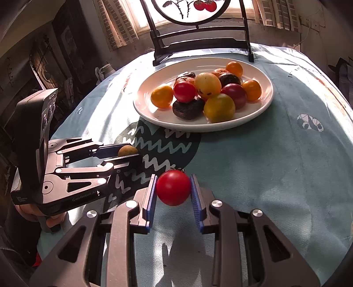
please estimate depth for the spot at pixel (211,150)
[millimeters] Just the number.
160
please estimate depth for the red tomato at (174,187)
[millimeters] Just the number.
101
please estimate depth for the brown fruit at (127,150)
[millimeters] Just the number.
176
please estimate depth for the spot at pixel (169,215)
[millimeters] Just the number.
128
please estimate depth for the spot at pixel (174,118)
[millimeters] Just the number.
206
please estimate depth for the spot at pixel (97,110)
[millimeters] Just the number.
337
